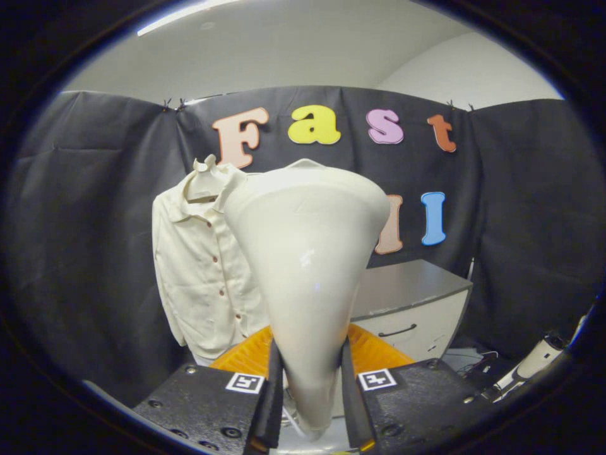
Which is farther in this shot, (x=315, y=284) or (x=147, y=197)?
(x=147, y=197)

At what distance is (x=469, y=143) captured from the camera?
2.463 feet

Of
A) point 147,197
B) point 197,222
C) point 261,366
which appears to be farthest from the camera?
point 147,197

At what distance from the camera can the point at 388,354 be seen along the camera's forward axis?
78 millimetres

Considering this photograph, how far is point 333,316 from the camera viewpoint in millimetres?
91

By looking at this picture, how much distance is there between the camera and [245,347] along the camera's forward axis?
9.3 centimetres

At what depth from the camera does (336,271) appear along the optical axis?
94 millimetres

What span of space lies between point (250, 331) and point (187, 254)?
11.27 inches

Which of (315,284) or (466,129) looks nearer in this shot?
(315,284)

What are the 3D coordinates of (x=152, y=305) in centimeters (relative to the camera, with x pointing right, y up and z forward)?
(-59.2, -33.6, 56.4)

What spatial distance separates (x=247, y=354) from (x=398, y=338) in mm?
522

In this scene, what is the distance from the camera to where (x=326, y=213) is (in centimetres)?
9.7

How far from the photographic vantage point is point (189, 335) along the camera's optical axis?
0.459 meters

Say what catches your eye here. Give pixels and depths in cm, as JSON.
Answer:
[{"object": "pale buttoned shirt", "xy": [202, 265], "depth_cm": 46.7}, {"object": "cream steamer", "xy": [306, 252], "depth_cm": 9.4}, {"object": "grey-topped cabinet", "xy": [411, 303], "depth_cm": 43.7}]

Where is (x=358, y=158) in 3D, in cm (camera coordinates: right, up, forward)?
(23.2, 34.1, 80.2)

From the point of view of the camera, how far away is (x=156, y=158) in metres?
0.671

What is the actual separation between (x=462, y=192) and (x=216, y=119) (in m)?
1.297

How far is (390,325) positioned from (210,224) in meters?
0.537
